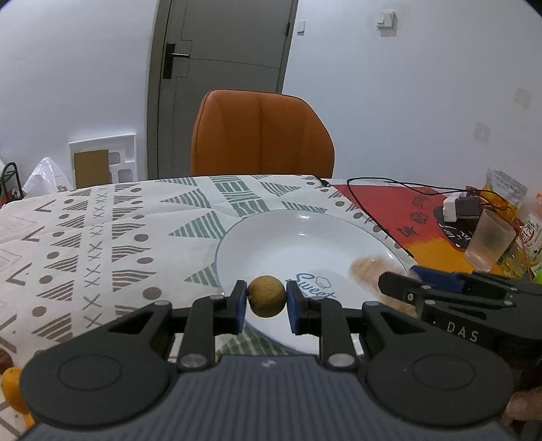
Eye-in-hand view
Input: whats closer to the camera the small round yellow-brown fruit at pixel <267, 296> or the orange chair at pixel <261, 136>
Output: The small round yellow-brown fruit
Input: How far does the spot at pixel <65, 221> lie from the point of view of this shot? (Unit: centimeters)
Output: About 27.8 centimetres
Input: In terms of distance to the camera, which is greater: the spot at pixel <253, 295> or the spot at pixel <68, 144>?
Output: The spot at pixel <68, 144>
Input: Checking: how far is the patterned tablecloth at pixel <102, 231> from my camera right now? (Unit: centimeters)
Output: About 27.7 centimetres
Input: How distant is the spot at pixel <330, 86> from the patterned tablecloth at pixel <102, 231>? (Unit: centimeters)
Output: About 126.1 centimetres
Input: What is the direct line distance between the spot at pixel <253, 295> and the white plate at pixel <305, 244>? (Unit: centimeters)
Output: About 17.4 centimetres
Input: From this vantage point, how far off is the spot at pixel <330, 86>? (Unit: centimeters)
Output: About 114.5 centimetres
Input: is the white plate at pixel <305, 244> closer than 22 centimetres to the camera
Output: Nope
